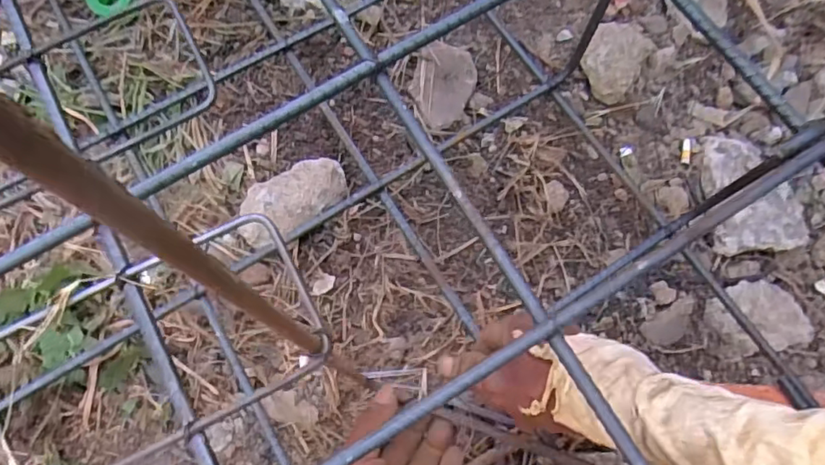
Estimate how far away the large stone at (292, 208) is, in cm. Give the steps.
Opposite edges: (237, 230), (344, 172)
Real span: about 11.3 cm
Span in the image = sqrt((344 - 237)^2 + (230 - 172)^2) = 122 px
Focal length: about 580 px
Depth = focal length * real span / span in the image = 580 * 11.3 / 122 = 53.7 cm
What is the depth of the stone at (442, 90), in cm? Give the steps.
Opposite edges: (440, 41), (440, 129)
Real span: about 9.0 cm
Span in the image = 129 - 41 = 88 px
Depth = focal length * real span / span in the image = 580 * 9.0 / 88 = 59.3 cm
